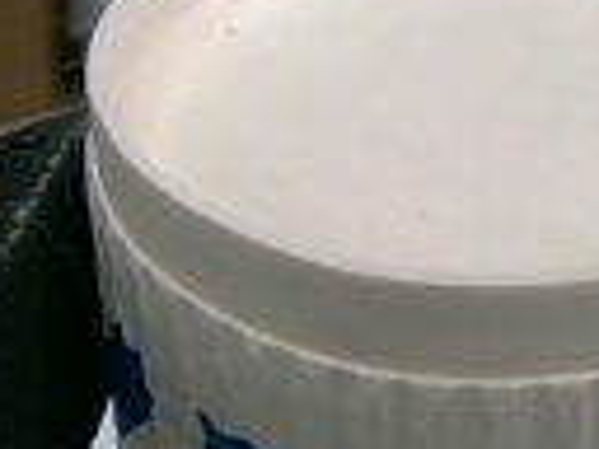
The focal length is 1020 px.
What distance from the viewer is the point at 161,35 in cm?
8.6

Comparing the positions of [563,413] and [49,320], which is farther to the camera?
[49,320]

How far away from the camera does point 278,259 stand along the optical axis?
6.4cm

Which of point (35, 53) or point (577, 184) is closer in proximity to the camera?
point (577, 184)

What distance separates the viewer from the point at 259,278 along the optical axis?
0.215 feet

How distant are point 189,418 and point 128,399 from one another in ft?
0.04

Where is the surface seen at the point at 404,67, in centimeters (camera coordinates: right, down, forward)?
(0.9, -1.3, 8.3)

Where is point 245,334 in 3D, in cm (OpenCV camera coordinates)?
(-0.3, 0.7, 6.8)

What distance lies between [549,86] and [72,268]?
0.04 meters

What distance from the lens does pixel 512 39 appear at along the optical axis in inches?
3.33

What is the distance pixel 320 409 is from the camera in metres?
0.07

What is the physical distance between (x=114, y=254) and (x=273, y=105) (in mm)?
17

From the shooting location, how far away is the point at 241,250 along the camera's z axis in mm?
65

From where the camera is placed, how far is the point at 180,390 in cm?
7.5

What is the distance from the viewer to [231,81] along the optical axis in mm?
82

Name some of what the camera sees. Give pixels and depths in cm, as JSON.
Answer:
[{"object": "cup", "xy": [479, 446], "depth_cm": 6.7}]

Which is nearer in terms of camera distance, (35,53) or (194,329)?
(194,329)
